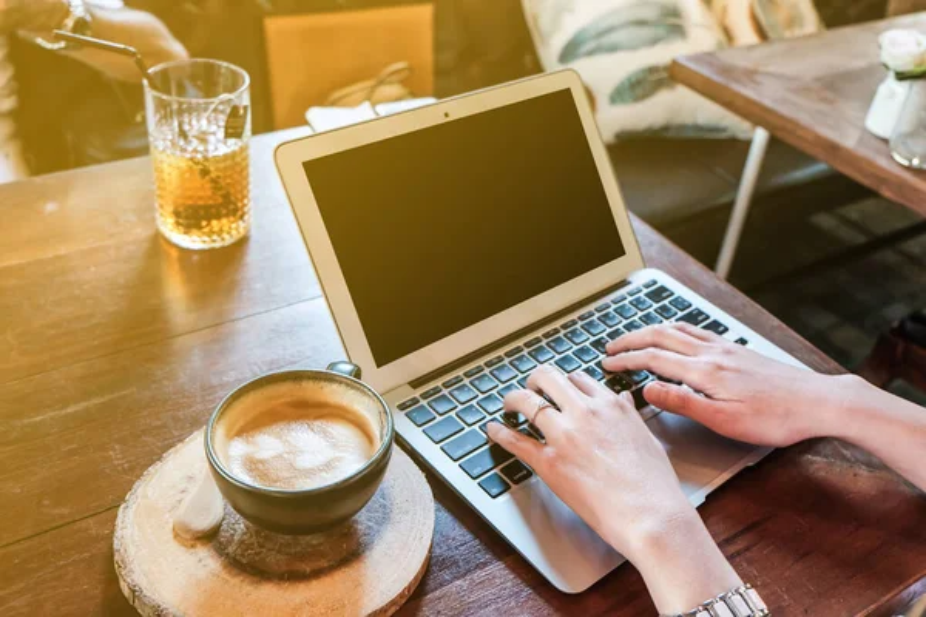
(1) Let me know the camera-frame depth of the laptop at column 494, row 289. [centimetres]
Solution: I'd estimate 92.7 centimetres.
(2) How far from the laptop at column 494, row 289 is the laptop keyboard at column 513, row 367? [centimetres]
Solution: Best guess: 6.8 centimetres.
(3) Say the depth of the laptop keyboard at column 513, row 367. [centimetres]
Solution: Somewhere near 89.4 centimetres.
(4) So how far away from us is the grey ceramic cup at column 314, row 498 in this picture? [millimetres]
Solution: About 697 millimetres from the camera.
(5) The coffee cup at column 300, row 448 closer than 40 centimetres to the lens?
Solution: no
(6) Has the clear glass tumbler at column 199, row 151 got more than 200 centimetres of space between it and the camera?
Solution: no
